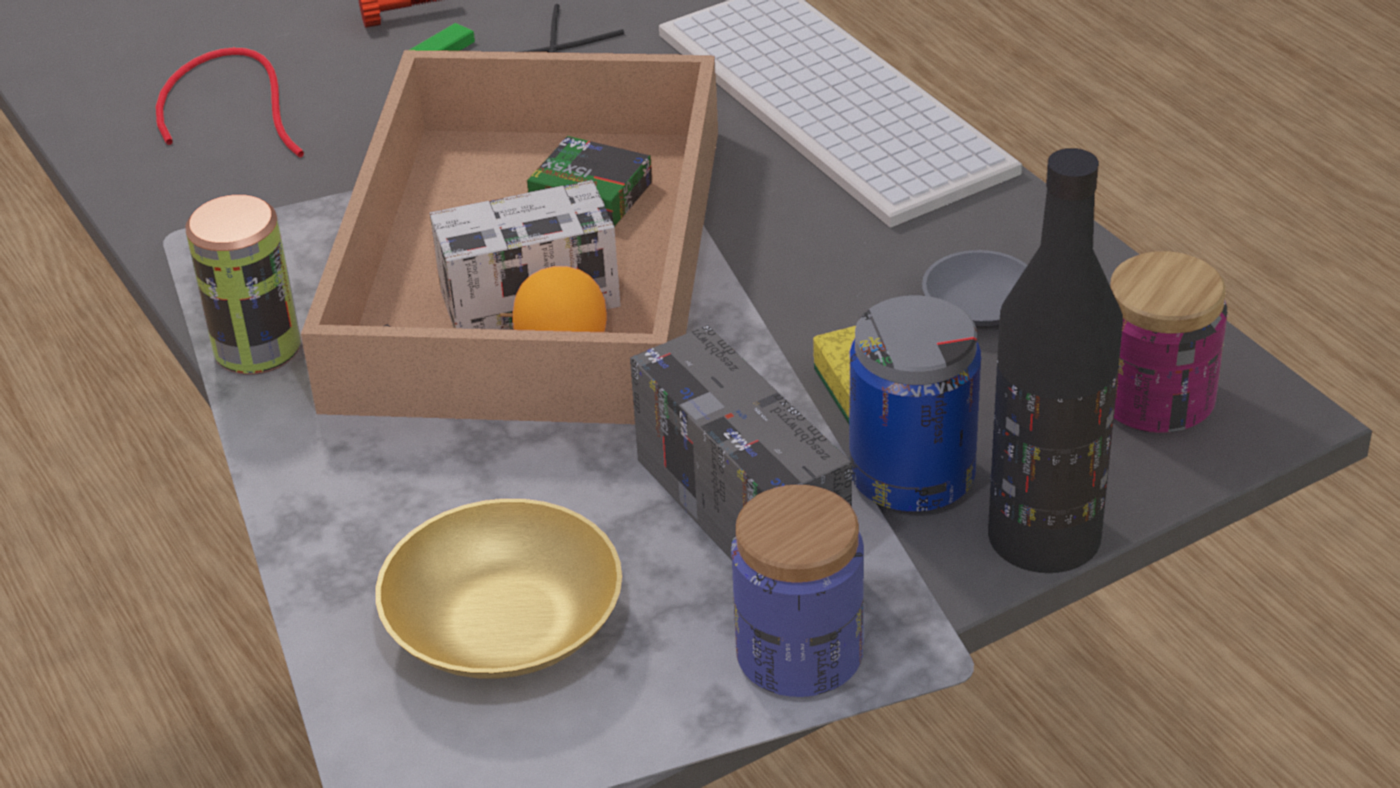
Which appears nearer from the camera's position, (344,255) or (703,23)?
(344,255)

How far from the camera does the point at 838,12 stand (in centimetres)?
383.1

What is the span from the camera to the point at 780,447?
1.473m

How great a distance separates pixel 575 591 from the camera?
1504 mm

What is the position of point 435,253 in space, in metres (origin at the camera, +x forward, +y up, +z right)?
(1.743, 0.107, -0.201)

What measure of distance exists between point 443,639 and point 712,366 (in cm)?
25.6

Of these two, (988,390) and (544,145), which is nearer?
(988,390)

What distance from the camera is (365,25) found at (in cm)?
207.5

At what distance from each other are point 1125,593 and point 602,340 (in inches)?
52.33

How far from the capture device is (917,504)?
154.8 cm

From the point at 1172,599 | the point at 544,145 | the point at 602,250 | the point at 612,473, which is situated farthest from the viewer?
the point at 1172,599

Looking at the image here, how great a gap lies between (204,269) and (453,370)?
0.642ft

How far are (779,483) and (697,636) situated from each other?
0.384 feet

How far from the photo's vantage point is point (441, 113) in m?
1.931

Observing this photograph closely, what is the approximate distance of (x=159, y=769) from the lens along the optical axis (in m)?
2.607

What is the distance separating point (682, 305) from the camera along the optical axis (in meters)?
1.691

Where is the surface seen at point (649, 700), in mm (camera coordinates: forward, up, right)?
(1437, -193, -32)
